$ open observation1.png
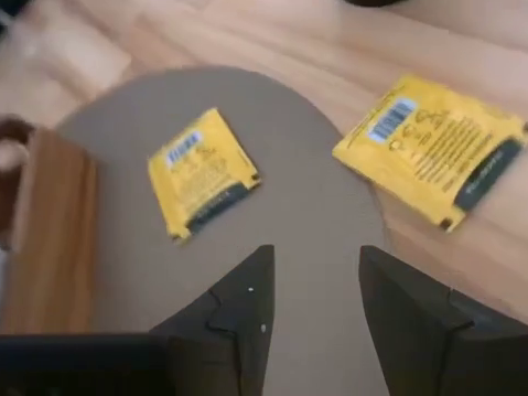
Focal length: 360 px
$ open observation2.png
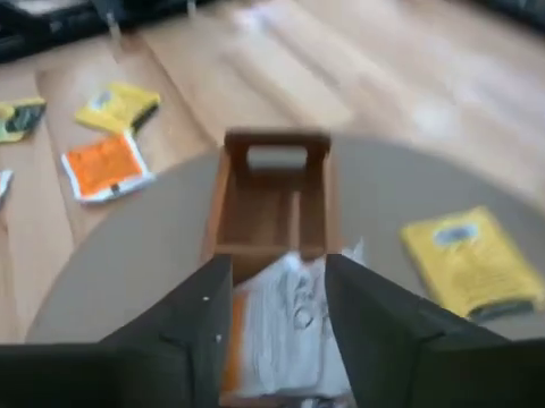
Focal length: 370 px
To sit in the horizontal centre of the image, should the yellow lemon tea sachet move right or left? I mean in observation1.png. left
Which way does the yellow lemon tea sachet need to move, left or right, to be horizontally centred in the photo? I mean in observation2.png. right
